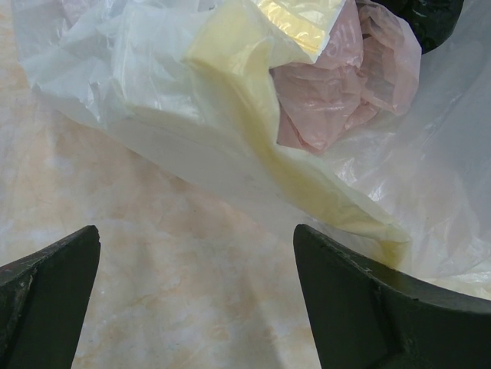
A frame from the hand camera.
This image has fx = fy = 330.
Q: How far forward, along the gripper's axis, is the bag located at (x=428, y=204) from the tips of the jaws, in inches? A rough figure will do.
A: 2 in more.
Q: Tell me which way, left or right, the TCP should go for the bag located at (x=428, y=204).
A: It's right for the bag located at (x=428, y=204).
